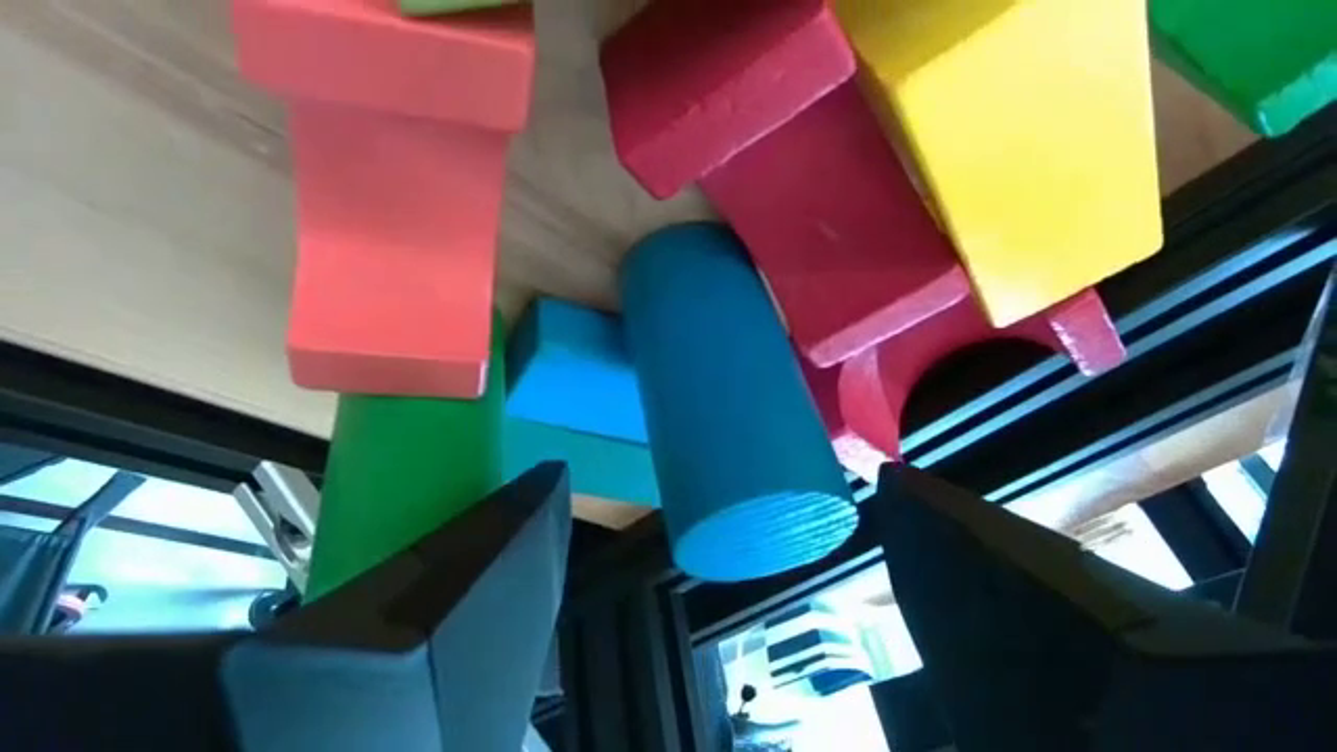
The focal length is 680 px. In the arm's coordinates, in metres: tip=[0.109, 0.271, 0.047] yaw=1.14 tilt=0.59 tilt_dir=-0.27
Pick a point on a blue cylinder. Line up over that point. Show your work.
Blue cylinder: pixel (734, 408)
Spot straight below the gripper: (733, 489)
Gap right in the image ≈ 0.001 m
Gap up in the image ≈ 0.013 m
Image right, in the arm's axes = (cos(yaw), sin(yaw)) = (cos(1.14), sin(1.14)) = (0.418, 0.909)
Image up, in the arm's axes = (-sin(yaw), cos(yaw)) = (-0.909, 0.418)
Move = gap right × image right + gap up × image up = 0.001 × (0.418, 0.909) + 0.013 × (-0.909, 0.418) = (-0.011, 0.006) m
New position = tip + move = (0.109, 0.271) + (-0.011, 0.006) = (0.098, 0.277) m
Length of the move = √((-0.011)² + 0.006²) = 0.013 m
Lined up to begin with (within 0.02 m)? 0.013 < 0.02, so yes
